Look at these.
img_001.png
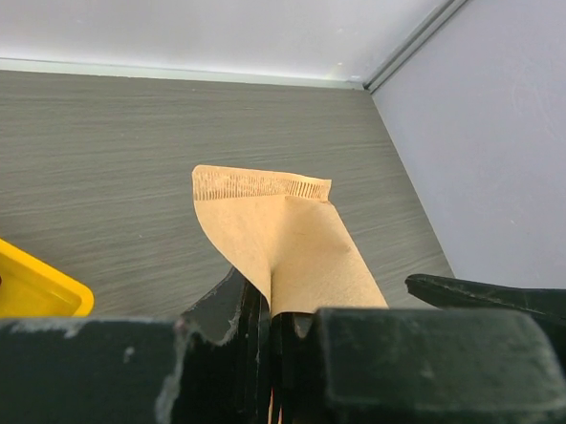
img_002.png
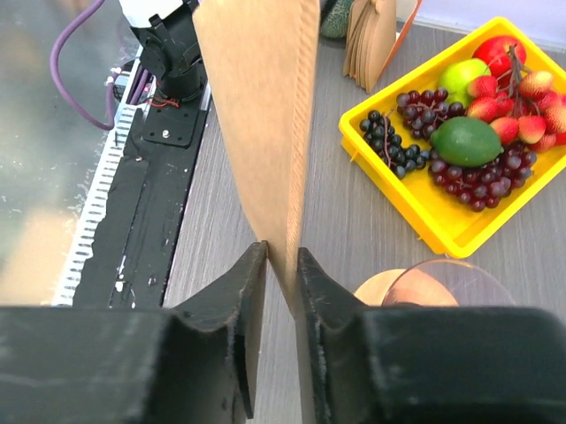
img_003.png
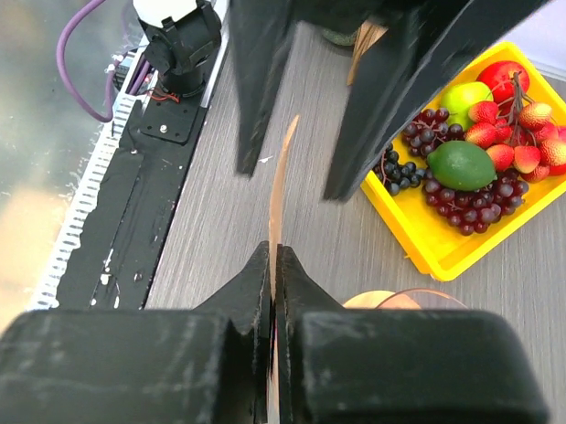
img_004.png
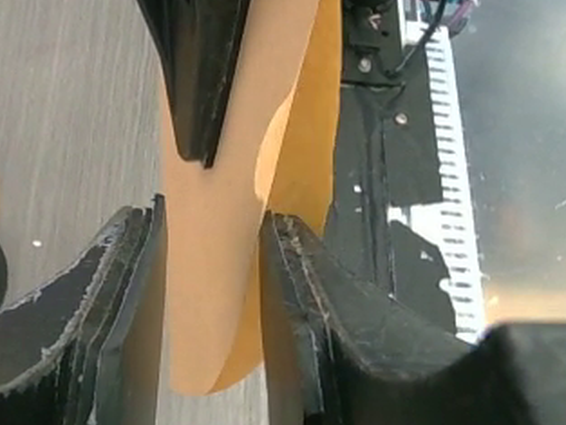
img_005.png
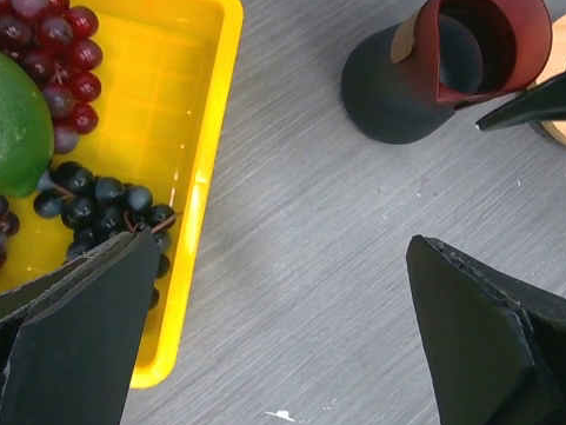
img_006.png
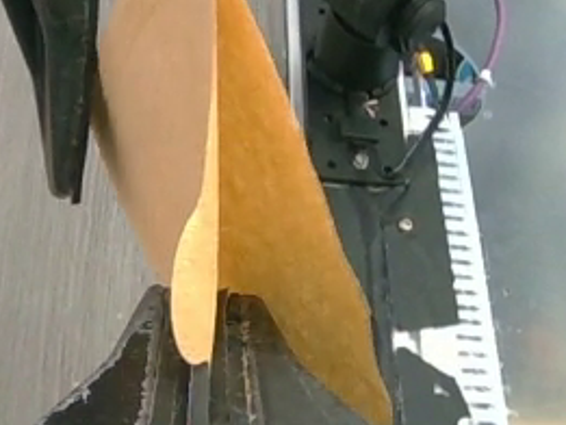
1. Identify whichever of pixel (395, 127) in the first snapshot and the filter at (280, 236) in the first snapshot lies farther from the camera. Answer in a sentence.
Between the filter at (280, 236) in the first snapshot and pixel (395, 127) in the first snapshot, the one that lies farther from the camera is pixel (395, 127) in the first snapshot.
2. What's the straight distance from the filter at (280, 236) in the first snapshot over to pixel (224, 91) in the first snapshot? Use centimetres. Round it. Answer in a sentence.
The Euclidean distance from the filter at (280, 236) in the first snapshot to pixel (224, 91) in the first snapshot measures 59 centimetres.
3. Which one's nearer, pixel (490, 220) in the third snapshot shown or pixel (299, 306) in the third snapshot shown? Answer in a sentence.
The nearer to the camera, of pixel (490, 220) in the third snapshot shown and pixel (299, 306) in the third snapshot shown, is pixel (299, 306) in the third snapshot shown.
